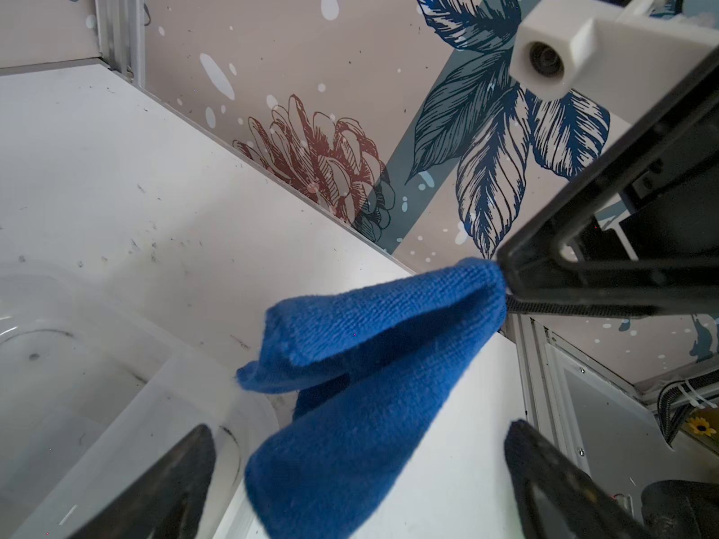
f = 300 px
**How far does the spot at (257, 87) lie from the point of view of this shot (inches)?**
17.5 in from the camera.

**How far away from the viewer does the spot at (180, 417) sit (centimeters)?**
Roughly 22.1 cm from the viewpoint.

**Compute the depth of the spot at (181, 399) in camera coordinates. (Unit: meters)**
Roughly 0.227 m from the viewpoint.

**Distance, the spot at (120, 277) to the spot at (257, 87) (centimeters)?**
About 32.4 cm, straight-line.

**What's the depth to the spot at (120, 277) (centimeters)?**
Around 25.8 cm.

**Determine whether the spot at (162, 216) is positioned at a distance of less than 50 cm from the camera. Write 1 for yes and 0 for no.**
1

